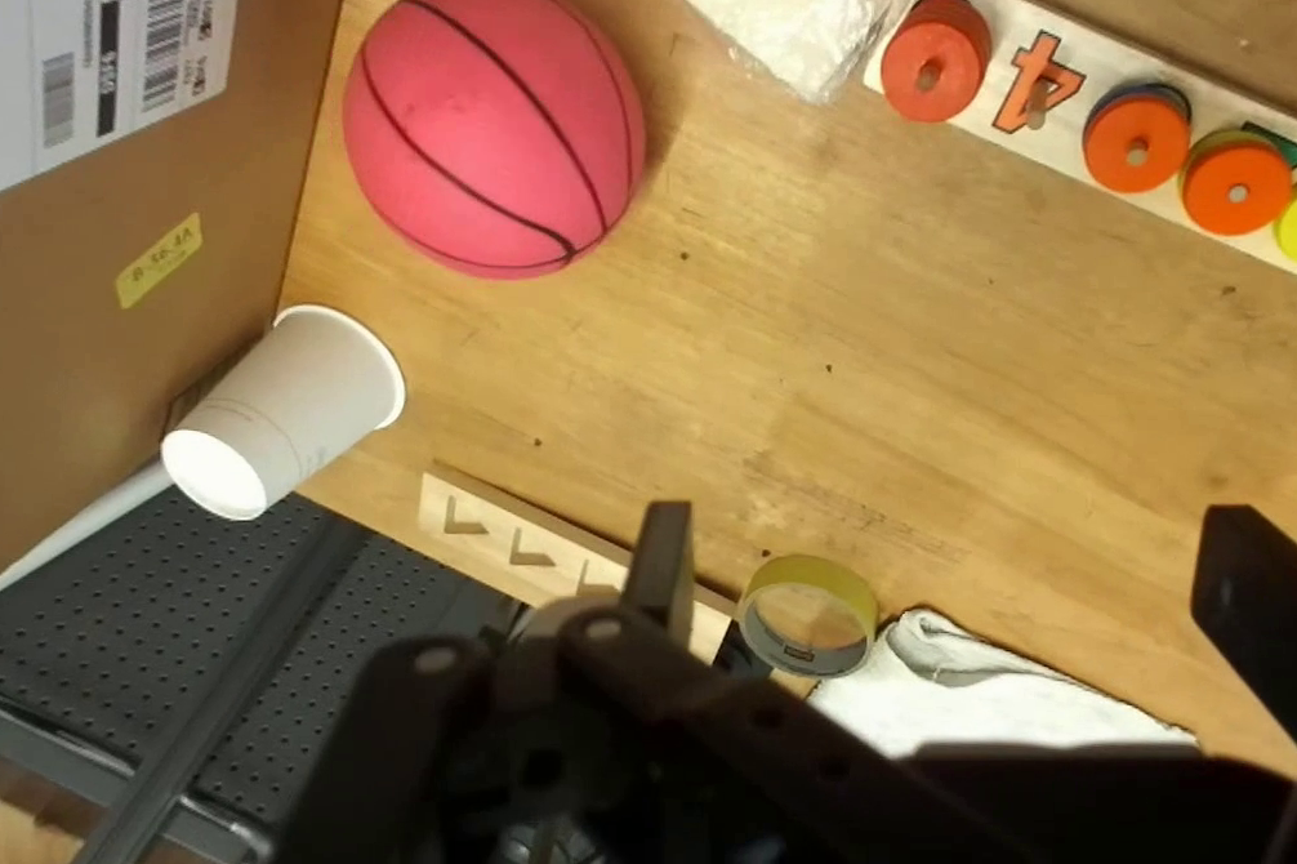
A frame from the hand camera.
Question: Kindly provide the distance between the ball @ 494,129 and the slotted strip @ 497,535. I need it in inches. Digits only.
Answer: 13.1

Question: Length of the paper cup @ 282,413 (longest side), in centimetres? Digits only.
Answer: 13.1

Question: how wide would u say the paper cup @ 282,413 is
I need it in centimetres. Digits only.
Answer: 7.3

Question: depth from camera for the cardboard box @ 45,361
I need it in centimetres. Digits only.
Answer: 37.7

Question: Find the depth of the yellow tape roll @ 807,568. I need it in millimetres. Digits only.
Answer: 570

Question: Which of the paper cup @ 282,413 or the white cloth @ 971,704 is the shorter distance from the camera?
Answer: paper cup

